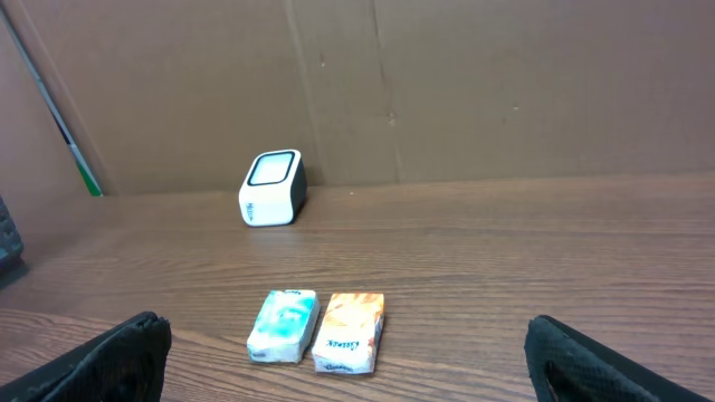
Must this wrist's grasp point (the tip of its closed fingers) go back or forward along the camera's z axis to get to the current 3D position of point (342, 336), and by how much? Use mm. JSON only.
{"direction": "forward", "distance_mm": 215}

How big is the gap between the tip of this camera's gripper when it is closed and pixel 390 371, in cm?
23.7

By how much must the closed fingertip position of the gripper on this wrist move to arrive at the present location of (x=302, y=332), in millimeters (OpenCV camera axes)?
(-47, 85, 232)

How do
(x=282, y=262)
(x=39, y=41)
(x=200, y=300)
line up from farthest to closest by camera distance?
(x=39, y=41), (x=282, y=262), (x=200, y=300)

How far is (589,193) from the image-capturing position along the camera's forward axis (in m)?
0.502

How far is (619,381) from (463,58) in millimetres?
543

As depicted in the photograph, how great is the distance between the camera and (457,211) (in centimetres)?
52.3

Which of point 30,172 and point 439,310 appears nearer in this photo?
point 439,310

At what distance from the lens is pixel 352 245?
19.50 inches

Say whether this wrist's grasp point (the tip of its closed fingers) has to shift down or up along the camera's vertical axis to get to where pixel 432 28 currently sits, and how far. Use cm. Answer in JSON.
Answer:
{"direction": "up", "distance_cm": 28.7}

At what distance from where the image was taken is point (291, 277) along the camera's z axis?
0.450 meters

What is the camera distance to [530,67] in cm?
51.4

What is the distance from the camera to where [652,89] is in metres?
0.481

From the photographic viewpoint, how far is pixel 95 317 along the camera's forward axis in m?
0.446

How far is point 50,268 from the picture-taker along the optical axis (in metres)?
0.598

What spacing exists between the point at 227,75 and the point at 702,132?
2.443 ft

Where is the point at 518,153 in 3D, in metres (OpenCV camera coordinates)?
(0.260, -0.073, 0.571)

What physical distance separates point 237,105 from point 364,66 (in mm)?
268

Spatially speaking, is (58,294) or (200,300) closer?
(200,300)

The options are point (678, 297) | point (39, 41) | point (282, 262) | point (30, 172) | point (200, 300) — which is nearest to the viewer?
point (678, 297)

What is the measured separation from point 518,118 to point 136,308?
1.940 feet

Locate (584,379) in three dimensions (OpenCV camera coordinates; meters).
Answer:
(0.046, 0.036, 0.072)

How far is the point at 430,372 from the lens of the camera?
295 mm

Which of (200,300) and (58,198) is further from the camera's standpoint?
(58,198)

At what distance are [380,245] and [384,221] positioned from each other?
0.063 meters

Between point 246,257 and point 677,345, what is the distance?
46.8cm

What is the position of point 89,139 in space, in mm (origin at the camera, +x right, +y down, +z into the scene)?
(-639, -147, 868)
